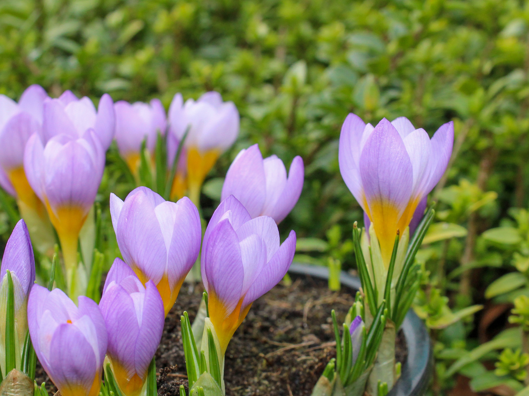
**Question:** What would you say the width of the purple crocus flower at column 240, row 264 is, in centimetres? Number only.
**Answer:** 2.9

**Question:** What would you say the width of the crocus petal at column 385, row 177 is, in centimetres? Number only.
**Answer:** 1.7

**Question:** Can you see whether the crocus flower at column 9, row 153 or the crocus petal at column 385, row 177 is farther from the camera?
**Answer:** crocus flower

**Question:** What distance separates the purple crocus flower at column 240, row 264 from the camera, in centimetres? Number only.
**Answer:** 28.4

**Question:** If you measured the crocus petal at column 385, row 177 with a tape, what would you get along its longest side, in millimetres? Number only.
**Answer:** 40

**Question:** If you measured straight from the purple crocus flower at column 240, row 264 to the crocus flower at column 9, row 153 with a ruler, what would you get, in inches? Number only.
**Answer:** 5.2

